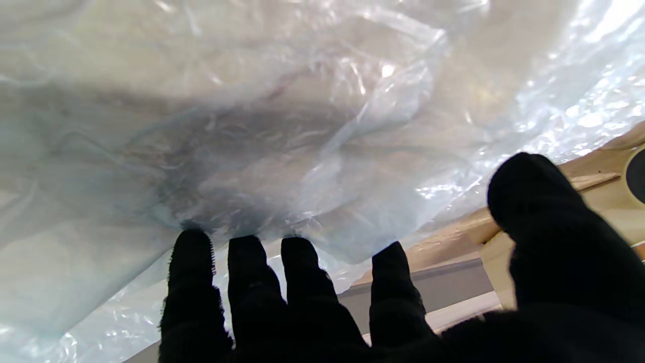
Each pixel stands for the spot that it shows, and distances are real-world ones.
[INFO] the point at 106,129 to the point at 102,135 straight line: 2 mm
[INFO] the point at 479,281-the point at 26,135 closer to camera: The point at 26,135
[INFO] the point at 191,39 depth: 64 mm
